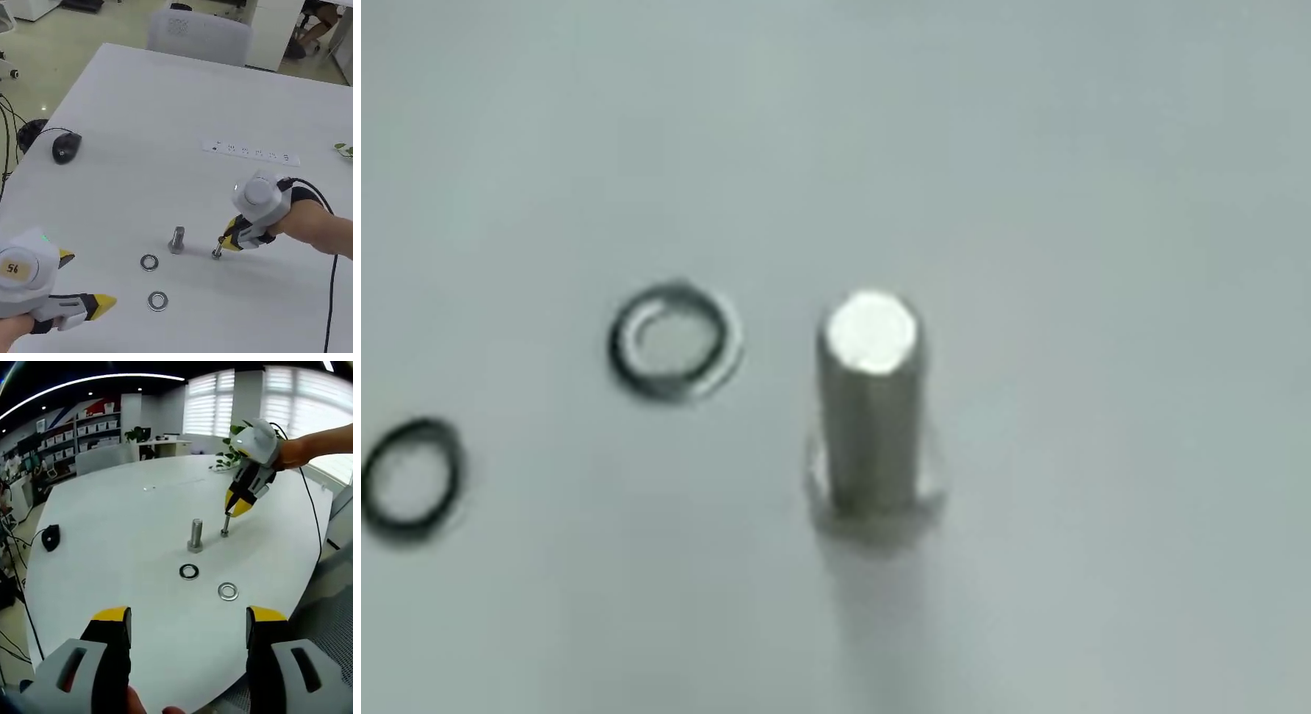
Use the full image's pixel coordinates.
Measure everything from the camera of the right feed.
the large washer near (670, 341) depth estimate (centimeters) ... 23
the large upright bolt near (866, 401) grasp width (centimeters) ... 2
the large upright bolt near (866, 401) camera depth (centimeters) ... 16
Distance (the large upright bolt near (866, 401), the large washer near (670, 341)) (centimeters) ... 9
